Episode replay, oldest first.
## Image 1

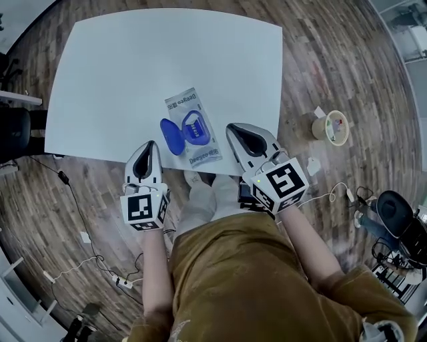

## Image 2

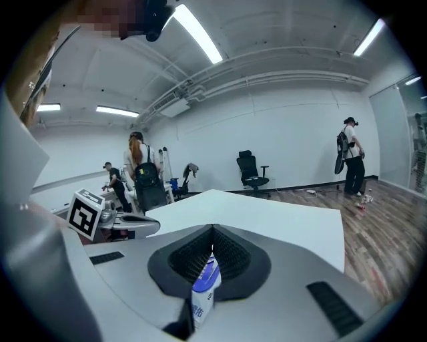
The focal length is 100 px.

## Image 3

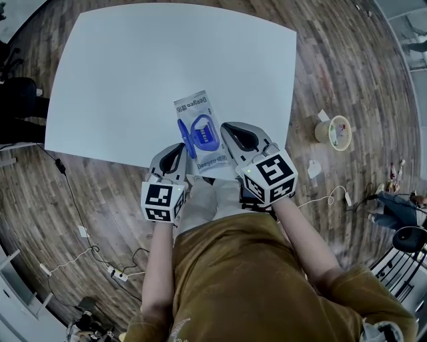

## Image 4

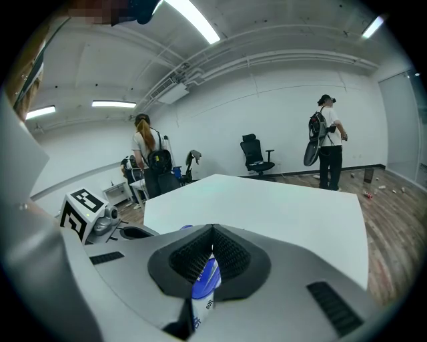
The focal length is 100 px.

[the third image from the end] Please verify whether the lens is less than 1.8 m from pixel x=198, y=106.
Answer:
nope
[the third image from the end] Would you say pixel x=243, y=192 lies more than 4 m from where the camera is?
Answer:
nope
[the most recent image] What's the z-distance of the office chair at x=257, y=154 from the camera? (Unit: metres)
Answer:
roughly 2.22 m
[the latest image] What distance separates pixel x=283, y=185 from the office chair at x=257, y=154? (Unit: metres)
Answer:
roughly 1.97 m
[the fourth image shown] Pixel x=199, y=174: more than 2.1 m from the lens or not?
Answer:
yep
